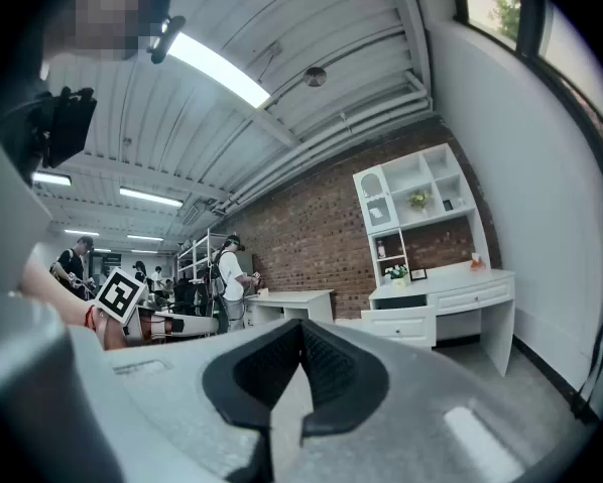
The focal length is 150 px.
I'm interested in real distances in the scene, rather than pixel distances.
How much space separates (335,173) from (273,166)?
87.9cm

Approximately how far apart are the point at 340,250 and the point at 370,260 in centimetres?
38.5

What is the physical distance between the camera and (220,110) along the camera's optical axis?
1372mm

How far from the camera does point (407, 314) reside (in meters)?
0.633

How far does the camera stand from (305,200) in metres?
2.220

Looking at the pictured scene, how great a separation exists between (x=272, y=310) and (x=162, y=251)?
4814 mm

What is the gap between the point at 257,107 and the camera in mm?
1348

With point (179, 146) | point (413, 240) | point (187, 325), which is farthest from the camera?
point (179, 146)

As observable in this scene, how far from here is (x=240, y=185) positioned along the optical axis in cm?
291.9

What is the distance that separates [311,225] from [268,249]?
2.956 feet

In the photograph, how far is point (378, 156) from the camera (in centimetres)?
163.6

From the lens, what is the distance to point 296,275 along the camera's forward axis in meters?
2.165

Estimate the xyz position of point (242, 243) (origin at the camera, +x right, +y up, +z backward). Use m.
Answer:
(-1.224, -0.042, -3.034)

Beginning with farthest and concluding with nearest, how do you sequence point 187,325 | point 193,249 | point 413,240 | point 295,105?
point 193,249
point 295,105
point 413,240
point 187,325

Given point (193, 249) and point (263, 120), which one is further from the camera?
point (193, 249)

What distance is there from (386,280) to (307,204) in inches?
57.64

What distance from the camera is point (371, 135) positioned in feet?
5.480

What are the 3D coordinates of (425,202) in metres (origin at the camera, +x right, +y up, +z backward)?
(1.172, 0.375, -1.186)

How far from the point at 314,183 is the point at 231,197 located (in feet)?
5.188

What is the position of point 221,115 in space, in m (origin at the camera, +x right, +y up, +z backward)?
(-1.001, 1.576, -1.445)

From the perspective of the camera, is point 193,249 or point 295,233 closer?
point 295,233

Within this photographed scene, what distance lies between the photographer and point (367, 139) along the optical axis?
172.7 centimetres

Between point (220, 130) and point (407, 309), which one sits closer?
point (407, 309)
